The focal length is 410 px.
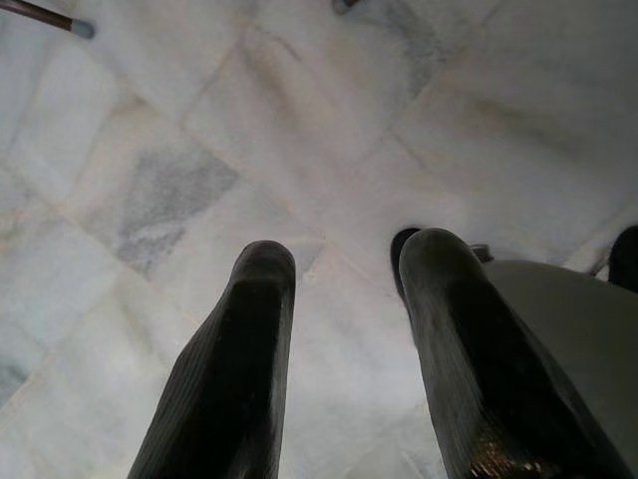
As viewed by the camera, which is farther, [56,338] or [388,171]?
[56,338]

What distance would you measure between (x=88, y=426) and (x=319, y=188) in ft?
1.98

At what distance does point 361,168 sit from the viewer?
62.0cm

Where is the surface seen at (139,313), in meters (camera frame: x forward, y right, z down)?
(0.697, -0.315, 0.129)

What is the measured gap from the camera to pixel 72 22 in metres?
0.70

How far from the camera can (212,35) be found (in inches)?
25.79

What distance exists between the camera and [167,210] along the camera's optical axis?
674 mm

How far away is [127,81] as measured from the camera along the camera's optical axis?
0.69 metres

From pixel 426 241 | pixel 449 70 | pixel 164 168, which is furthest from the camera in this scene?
pixel 164 168

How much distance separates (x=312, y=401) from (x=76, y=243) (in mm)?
490

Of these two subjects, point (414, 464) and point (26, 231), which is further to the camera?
point (26, 231)

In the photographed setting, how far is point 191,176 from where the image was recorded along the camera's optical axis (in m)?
0.66

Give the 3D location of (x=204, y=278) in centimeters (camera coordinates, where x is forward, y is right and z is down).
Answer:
(66.9, -19.3, 6.6)

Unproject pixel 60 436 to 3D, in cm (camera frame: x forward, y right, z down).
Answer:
(74.9, -48.5, 36.6)

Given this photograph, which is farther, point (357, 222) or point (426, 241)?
point (357, 222)

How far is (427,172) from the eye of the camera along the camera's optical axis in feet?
1.99

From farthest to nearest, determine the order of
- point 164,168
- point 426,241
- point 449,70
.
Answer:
point 164,168 > point 449,70 > point 426,241

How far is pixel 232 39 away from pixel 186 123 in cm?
15.4

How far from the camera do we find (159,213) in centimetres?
67.7

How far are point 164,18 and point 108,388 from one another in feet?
2.12

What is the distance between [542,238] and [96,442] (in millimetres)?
833

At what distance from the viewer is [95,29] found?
0.69m

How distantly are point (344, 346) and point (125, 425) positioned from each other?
0.43 m
